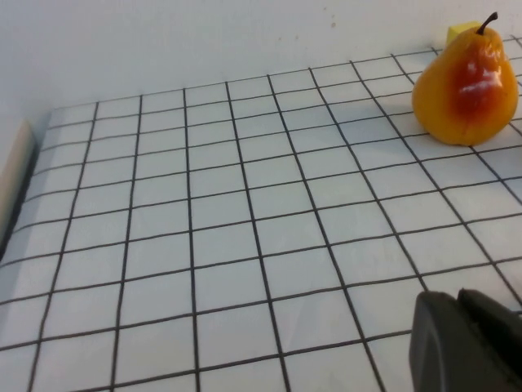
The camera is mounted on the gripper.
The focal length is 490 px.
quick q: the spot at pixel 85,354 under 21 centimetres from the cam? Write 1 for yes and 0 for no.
0

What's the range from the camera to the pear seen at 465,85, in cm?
40.6 centimetres

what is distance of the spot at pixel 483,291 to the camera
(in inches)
12.7 inches

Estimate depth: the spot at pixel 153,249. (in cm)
39.2 centimetres

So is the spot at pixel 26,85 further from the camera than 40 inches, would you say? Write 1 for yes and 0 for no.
0

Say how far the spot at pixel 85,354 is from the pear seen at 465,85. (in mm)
349 millimetres

